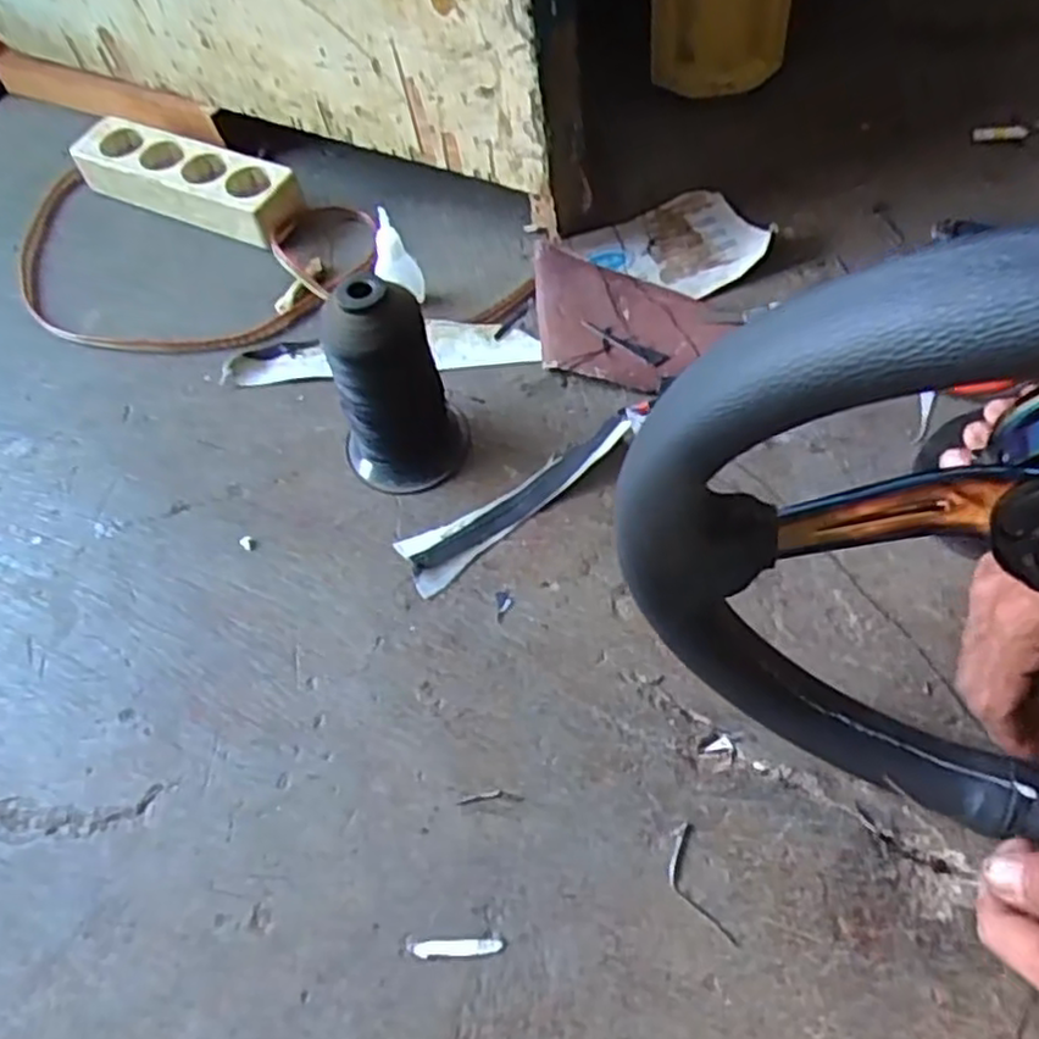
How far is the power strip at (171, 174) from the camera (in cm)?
67.9
